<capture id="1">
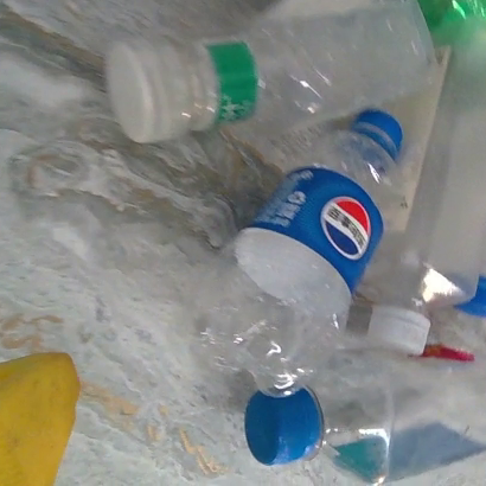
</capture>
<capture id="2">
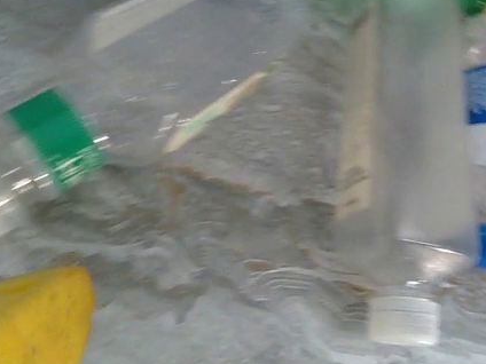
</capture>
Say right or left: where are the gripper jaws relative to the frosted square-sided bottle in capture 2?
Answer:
Left
